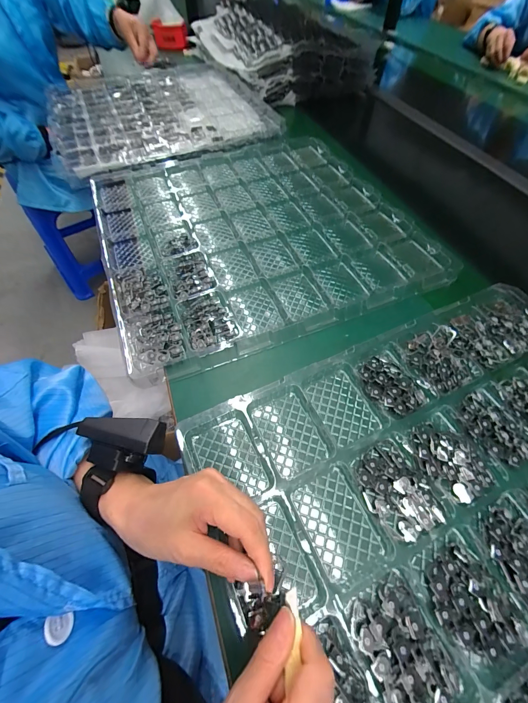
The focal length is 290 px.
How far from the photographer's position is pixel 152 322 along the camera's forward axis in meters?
0.396

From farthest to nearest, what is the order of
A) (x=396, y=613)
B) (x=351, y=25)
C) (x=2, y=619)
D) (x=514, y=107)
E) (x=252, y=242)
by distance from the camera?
(x=351, y=25) > (x=514, y=107) > (x=252, y=242) > (x=396, y=613) > (x=2, y=619)

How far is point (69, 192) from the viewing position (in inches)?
37.15

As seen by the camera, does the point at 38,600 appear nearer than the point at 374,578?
Yes

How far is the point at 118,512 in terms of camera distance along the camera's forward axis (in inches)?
8.93

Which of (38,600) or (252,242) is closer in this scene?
(38,600)

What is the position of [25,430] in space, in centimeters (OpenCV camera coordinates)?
(-21.2, 7.0, 25.5)

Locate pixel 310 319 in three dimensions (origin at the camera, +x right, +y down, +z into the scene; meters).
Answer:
(0.066, -0.046, 0.408)

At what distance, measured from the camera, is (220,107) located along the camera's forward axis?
715mm

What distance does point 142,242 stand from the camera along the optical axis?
49.7 cm

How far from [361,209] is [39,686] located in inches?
26.17

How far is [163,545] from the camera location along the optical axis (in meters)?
0.207

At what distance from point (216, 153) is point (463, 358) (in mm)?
630

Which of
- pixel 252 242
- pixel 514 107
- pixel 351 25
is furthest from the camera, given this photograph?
pixel 351 25

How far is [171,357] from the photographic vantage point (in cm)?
36.8

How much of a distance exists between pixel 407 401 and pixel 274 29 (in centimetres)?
105.6

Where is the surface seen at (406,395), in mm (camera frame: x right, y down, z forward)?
(167, 51, 336)

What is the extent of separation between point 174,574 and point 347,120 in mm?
1357

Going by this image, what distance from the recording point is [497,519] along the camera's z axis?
0.897 feet

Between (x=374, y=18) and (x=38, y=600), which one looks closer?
(x=38, y=600)

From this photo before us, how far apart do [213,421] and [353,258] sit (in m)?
0.346

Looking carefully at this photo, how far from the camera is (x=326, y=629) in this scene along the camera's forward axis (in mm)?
239
